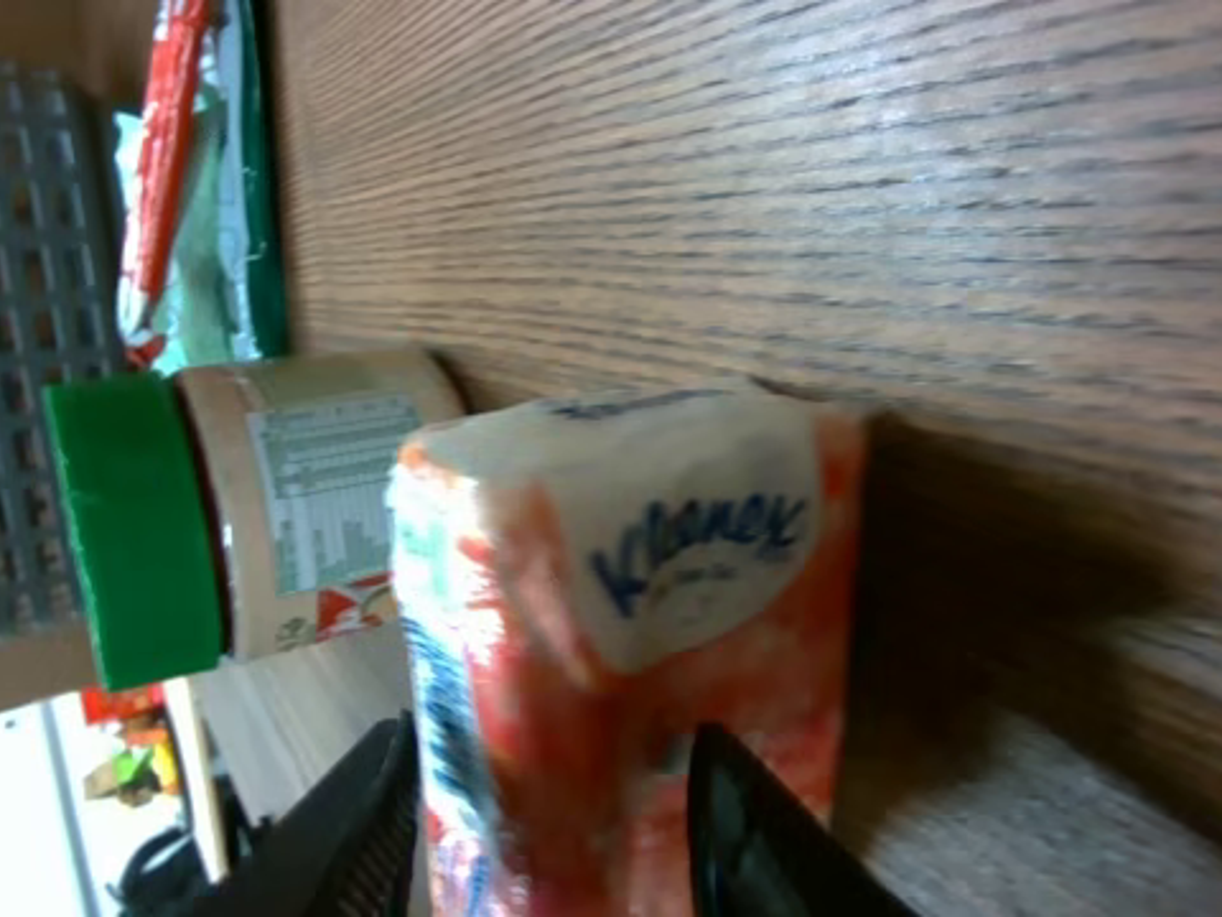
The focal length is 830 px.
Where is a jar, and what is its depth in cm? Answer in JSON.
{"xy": [222, 459], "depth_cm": 15.8}
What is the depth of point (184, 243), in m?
0.295
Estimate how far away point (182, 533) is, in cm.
15.4
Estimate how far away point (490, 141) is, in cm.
16.5
